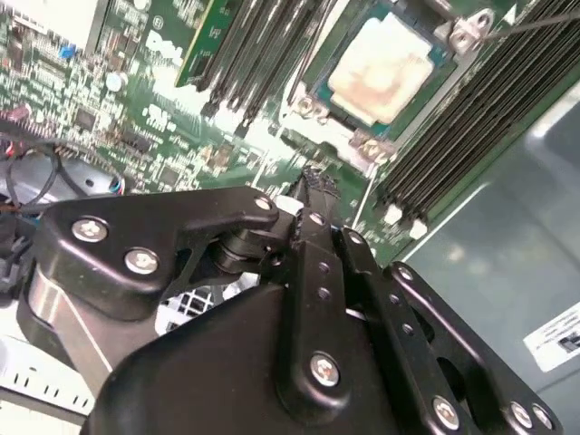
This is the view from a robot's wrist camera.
> Say the depth of the cpu at x=385, y=72.
[A] 9.4cm [B] 18.3cm [C] 35.7cm
B
> What's the as-the-crow-flies distance from the cpu at x=385, y=72 to pixel x=552, y=89?
[A] 13.0cm [B] 9.1cm
B
> Which has more distance from the camera: pixel x=534, y=386 or pixel x=372, y=169?
[A] pixel x=534, y=386 [B] pixel x=372, y=169
B
> How far is pixel x=552, y=89 from where the picture was taken?
[A] 33.3cm [B] 18.9cm
B
> What's the depth of pixel x=486, y=221 in this frame?
[A] 9.8cm [B] 20.1cm
B
> camera to pixel x=271, y=241 distance pls
[A] 11.4cm [B] 4.4cm [C] 7.0cm [D] 18.3cm
A
> How far off is pixel x=247, y=385 from whoever took this picture?
[A] 6.0cm [B] 4.2cm
A
> Can you estimate how far pixel x=513, y=387 is from pixel x=486, y=221?
[A] 26.9cm [B] 13.2cm
B
